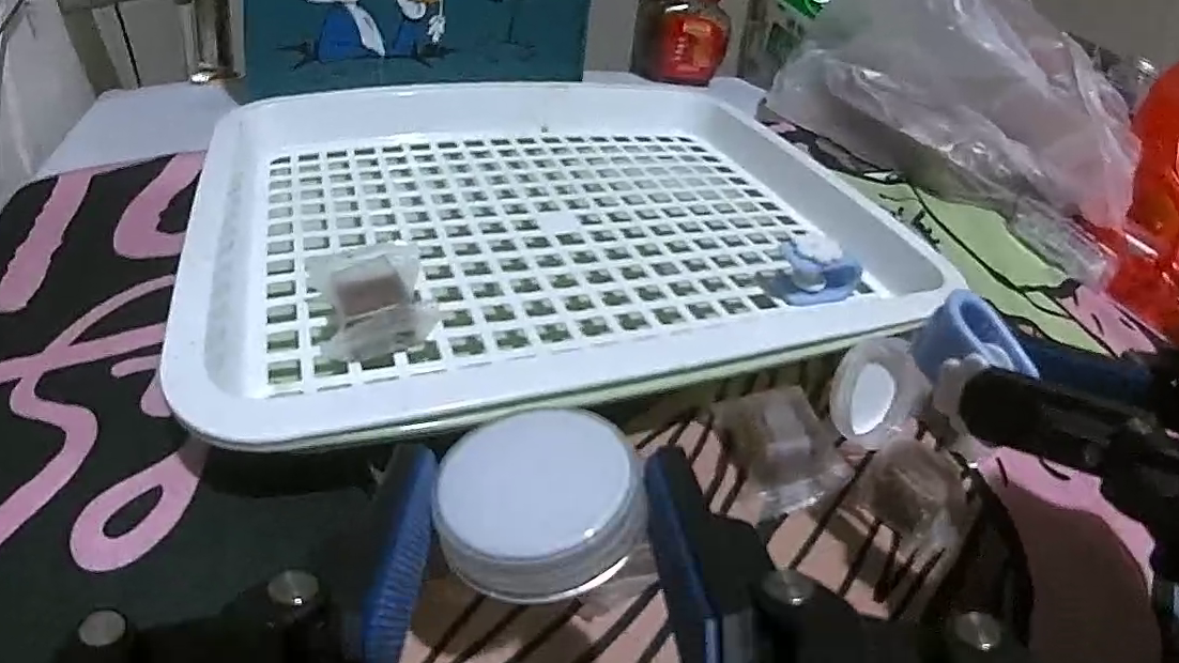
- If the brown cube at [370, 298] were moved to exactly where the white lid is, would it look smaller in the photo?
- No.
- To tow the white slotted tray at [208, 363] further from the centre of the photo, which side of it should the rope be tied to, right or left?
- Left.
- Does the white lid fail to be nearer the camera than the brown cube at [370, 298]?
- No.
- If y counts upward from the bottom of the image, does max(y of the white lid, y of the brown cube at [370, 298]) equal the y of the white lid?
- No.
